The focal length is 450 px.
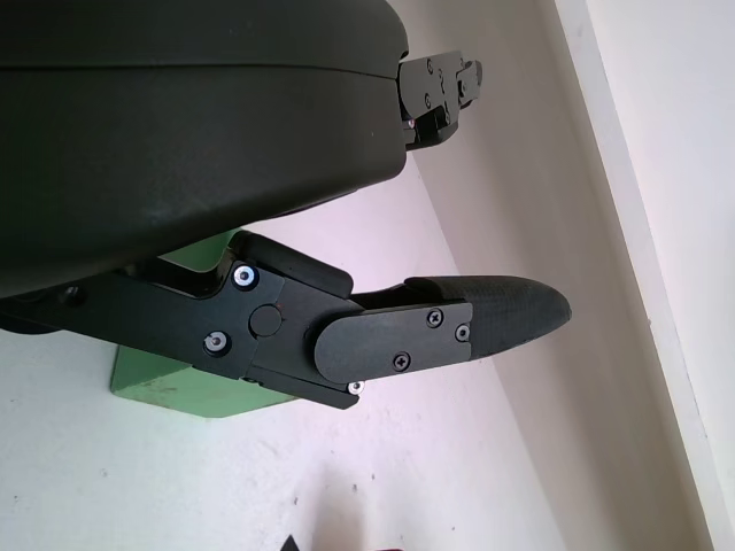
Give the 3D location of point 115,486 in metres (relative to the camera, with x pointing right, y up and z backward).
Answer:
(-0.070, -0.059, -0.124)

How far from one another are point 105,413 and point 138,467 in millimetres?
19

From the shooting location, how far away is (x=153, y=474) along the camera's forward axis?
13.4 centimetres

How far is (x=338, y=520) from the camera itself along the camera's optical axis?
0.20 m

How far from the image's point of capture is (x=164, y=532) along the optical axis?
0.13 m

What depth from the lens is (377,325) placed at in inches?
3.22

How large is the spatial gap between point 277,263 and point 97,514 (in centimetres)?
9.6

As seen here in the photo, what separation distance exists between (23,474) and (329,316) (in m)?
0.09

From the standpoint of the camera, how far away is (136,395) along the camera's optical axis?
131 mm

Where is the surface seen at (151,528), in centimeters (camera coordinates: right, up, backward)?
(-6.2, -7.4, -12.9)

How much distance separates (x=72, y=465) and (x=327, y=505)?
0.374 ft

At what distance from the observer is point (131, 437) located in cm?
13.1

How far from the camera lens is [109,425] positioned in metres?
0.13

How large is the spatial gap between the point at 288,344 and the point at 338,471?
15.5cm

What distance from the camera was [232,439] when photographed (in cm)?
16.3

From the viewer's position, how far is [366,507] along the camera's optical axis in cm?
22.2

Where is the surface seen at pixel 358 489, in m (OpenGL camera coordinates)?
(-0.004, -0.106, -0.220)

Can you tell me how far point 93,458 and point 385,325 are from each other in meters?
0.10
